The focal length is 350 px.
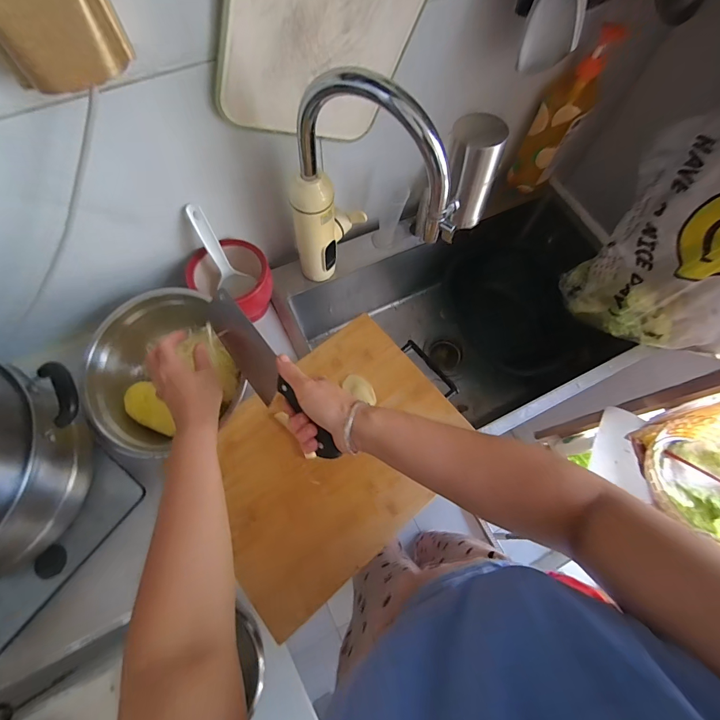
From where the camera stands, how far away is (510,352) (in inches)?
37.45

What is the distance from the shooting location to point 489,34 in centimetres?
52.1

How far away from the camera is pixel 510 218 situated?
2.813 feet

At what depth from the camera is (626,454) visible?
825mm

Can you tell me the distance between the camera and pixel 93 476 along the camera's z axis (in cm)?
48.9

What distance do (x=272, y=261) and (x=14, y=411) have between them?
1.341 feet

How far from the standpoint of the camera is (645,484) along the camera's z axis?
79.4cm

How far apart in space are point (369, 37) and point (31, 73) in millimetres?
338

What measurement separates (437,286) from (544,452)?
597mm

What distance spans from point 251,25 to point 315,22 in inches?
2.80

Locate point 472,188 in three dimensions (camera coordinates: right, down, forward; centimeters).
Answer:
(12.6, -19.2, 39.7)

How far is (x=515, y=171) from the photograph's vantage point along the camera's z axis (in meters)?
0.751

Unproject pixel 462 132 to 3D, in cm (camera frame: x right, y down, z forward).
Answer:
(10.0, -22.3, 34.7)

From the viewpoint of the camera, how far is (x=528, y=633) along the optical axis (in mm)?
213

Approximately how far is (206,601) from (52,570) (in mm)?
302

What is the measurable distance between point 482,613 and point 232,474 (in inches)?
15.69

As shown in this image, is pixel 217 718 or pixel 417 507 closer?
pixel 217 718

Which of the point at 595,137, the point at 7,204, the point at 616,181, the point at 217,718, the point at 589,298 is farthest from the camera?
the point at 595,137

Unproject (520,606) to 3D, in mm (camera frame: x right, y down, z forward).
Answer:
(104, 159, 229)

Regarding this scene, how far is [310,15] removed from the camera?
0.373 metres

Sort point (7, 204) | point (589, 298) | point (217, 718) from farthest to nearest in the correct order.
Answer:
point (589, 298)
point (7, 204)
point (217, 718)

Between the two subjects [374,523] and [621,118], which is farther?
[621,118]

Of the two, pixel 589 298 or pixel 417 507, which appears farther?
pixel 589 298
